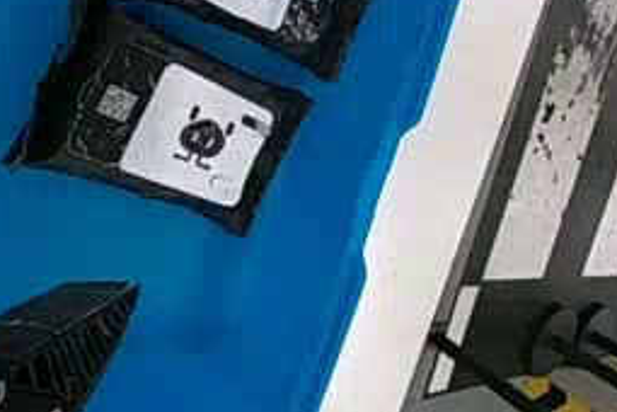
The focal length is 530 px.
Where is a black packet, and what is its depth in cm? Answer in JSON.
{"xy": [156, 122], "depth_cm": 24.0}
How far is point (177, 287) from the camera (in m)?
0.312
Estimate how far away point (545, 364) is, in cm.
225.5
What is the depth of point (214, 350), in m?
0.332
